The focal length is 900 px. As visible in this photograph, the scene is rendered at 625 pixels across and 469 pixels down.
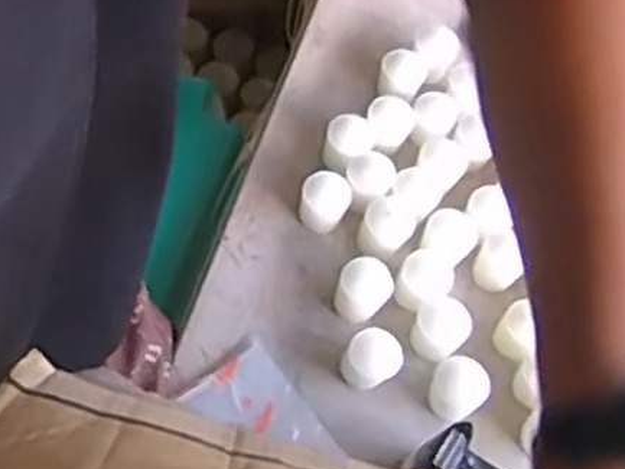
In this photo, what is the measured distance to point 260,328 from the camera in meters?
0.692

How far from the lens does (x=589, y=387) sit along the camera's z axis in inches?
9.70

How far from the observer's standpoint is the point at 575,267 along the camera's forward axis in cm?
26.7

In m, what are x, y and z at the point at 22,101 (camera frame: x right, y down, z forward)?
(-0.080, -0.036, 0.241)

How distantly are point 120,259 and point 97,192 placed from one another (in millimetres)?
70

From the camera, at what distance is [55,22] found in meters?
0.233

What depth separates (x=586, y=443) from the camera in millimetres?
241

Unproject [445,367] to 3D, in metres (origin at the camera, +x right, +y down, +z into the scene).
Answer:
(0.096, 0.097, 0.665)

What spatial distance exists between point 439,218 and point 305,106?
171mm

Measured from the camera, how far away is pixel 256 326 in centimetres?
69.2

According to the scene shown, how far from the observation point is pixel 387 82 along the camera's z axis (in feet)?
2.553

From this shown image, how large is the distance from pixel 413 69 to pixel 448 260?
0.186 m

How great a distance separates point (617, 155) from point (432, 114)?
497 mm

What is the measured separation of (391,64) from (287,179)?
0.138 m

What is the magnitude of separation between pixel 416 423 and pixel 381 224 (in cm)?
15.2

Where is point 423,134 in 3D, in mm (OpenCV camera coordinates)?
(94, -85, 768)

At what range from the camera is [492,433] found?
69.4 centimetres

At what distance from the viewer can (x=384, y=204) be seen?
28.01 inches
